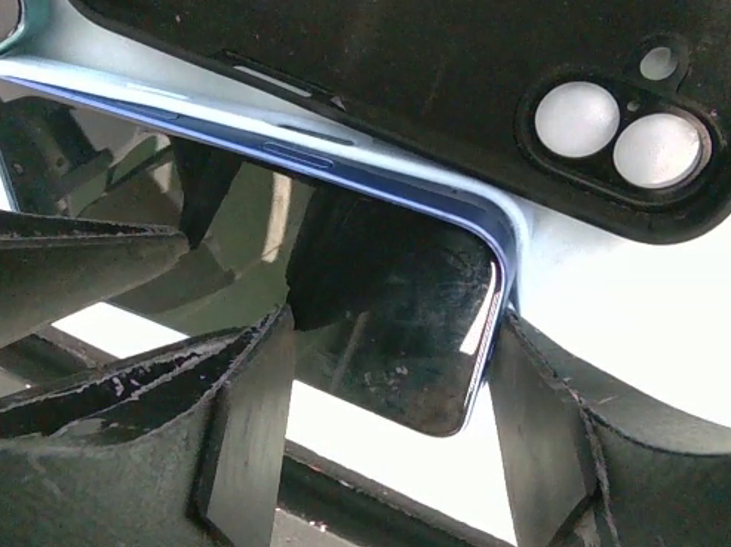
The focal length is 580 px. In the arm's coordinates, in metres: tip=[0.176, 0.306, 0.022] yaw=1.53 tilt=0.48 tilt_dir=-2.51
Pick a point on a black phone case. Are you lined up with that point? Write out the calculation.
Black phone case: pixel (418, 20)
Going straight down, the gripper lands at: (393, 318)
Offset right in the image ~ 0.004 m
Offset up in the image ~ 0.071 m
Image right, in the arm's axes = (cos(yaw), sin(yaw)) = (cos(1.53), sin(1.53)) = (0.041, 0.999)
Image up, in the arm's axes = (-sin(yaw), cos(yaw)) = (-0.999, 0.041)
Move = offset right * image right + offset up * image up = 0.004 * (0.041, 0.999) + 0.071 * (-0.999, 0.041) = (-0.071, 0.007) m
Target = tip + move = (0.176, 0.306) + (-0.071, 0.007) = (0.105, 0.313) m
Length of the move = sqrt((-0.071)**2 + 0.007**2) = 0.071 m
Lined up (within 0.02 m)? 0.071 >= 0.02, so no
